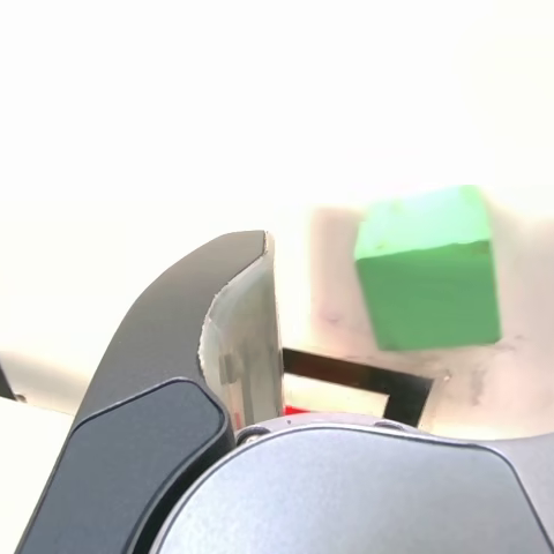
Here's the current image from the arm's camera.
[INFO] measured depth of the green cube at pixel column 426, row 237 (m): 0.138
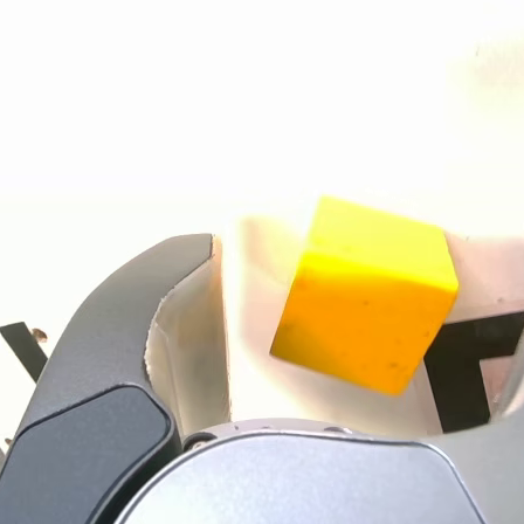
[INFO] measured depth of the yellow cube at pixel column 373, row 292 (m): 0.121
